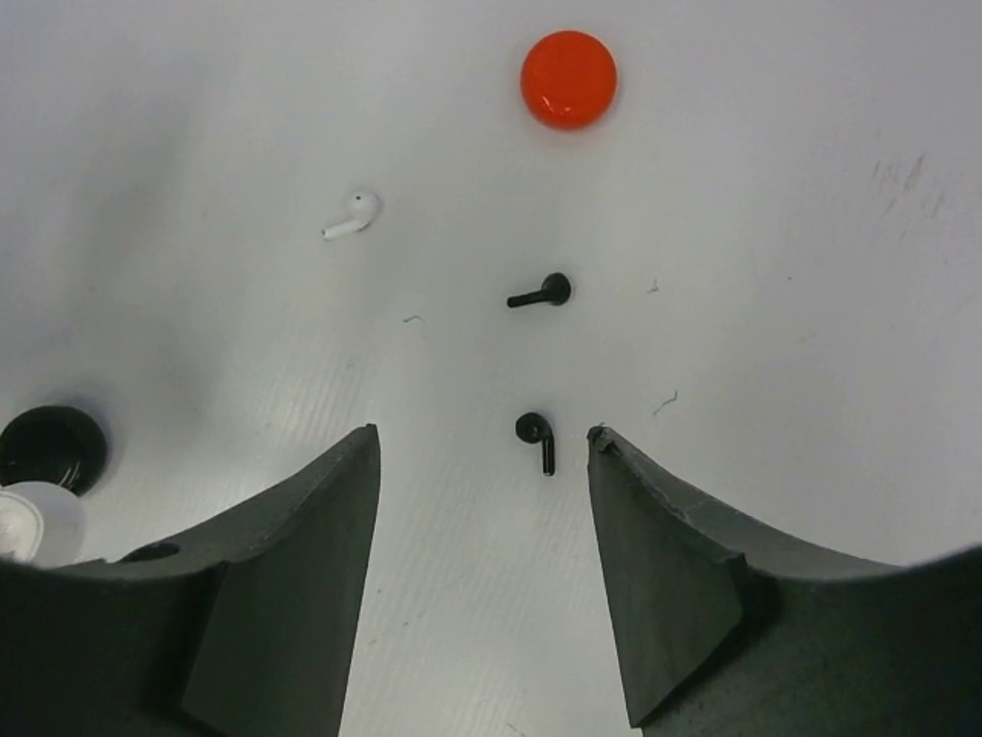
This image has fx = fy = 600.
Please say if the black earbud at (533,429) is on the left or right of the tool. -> right
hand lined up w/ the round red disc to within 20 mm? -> no
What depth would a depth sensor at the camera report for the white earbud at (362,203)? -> 309 mm
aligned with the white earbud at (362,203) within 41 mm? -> no
